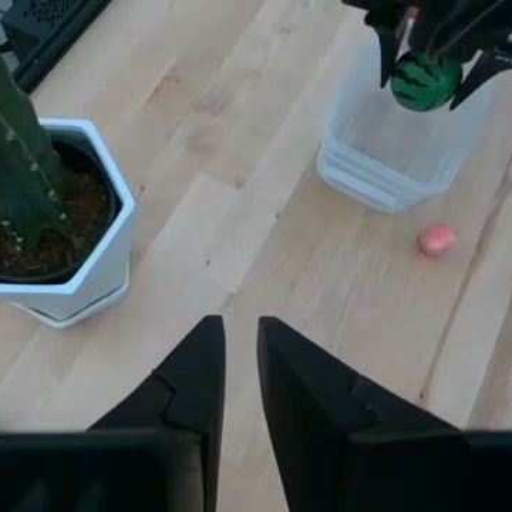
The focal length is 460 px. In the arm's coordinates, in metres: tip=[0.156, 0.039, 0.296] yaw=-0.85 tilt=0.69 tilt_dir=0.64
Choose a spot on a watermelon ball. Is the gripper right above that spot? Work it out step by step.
Watermelon ball: pixel (424, 78)
Going straight down, the gripper lands at: (195, 401)
Error right in the image: about 0.196 m
Error up in the image: about 0.263 m
Image right, in the arm's axes = (cos(yaw), sin(yaw)) = (cos(-0.85), sin(-0.85)) = (0.660, -0.751)
Image up, in the arm's axes = (-sin(yaw), cos(yaw)) = (0.751, 0.660)
Move = error right * image right + error up * image up = 0.196 * (0.660, -0.751) + 0.263 * (0.751, 0.660) = (0.327, 0.026) m
Goal = tip + move = (0.156, 0.039) + (0.327, 0.026) = (0.483, 0.065) m
Length of the move = sqrt(0.327^2 + 0.026^2) = 0.328 m
Lined up (within 0.02 m)? 0.328 >= 0.02, so no
